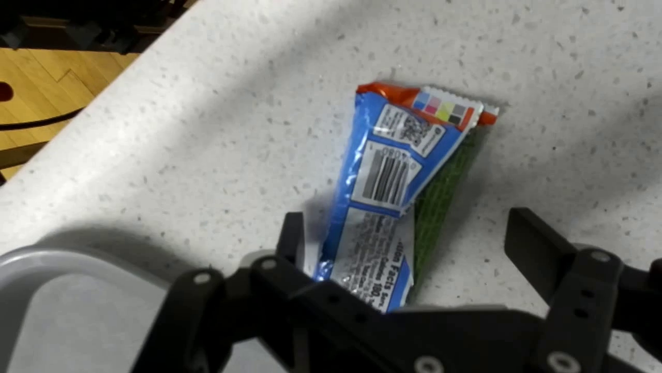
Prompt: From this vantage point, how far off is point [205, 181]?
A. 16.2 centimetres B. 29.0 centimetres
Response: A

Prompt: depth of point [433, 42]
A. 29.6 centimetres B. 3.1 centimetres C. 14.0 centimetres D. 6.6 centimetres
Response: C

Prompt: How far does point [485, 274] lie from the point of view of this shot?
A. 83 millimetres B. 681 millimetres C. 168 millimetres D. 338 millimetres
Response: C

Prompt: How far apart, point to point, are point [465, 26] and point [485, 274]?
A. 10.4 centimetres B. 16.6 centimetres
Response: A

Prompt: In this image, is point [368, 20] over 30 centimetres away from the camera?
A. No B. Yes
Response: A

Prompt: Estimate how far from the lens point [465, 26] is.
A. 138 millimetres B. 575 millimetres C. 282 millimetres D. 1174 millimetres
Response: A

